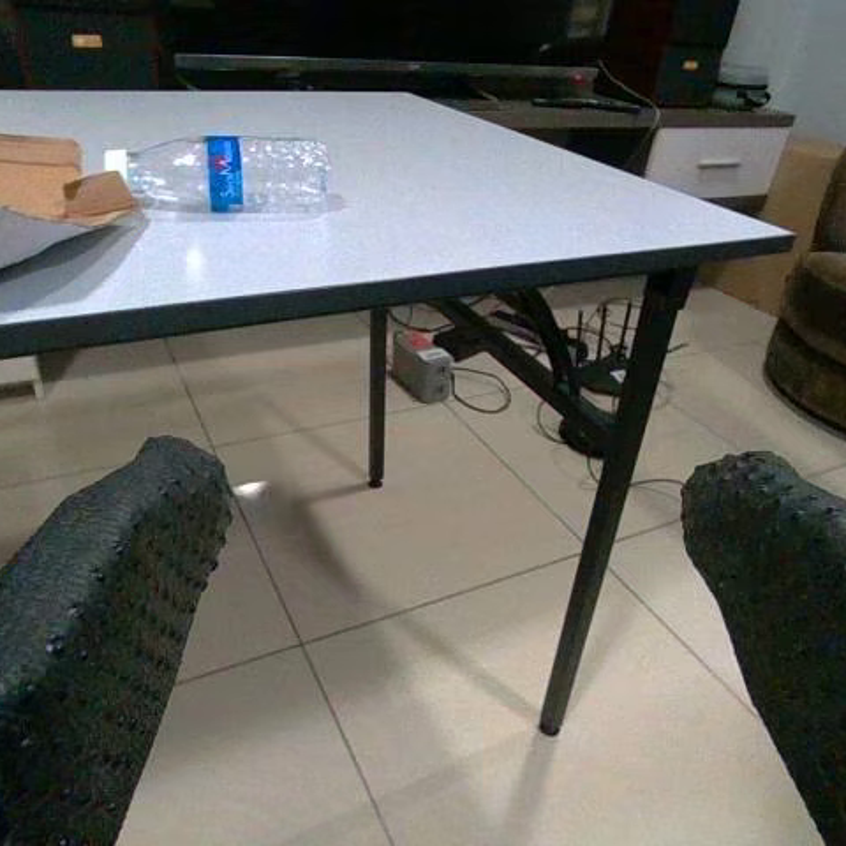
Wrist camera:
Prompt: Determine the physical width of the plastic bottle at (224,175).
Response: 5.0 cm

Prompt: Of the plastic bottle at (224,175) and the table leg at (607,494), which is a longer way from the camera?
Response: the table leg

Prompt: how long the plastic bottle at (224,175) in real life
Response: 14.3 cm

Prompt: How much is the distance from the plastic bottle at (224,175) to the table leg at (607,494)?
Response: 48.2 cm

